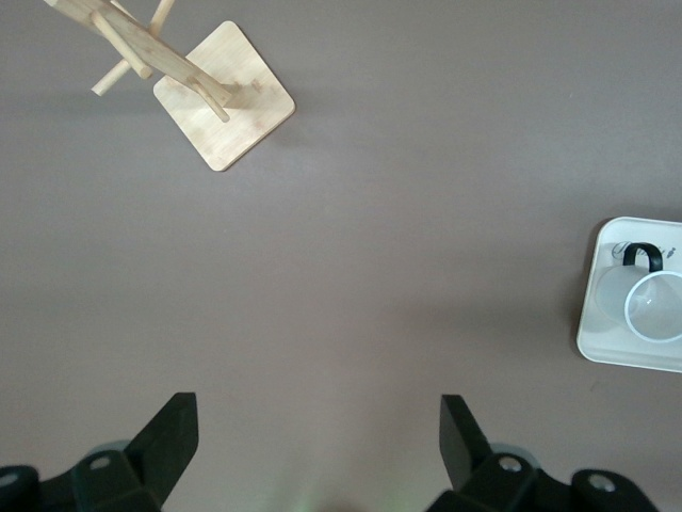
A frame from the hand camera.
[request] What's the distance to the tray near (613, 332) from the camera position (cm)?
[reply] It's roughly 61.9 cm from the lens.
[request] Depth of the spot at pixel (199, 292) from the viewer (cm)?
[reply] It's 67.1 cm away.
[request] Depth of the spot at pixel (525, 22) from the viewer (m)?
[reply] That's 0.575 m.
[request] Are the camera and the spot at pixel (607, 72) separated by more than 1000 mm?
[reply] no
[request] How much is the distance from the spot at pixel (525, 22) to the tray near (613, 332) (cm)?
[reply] ~46.9 cm
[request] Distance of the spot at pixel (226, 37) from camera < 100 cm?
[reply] yes
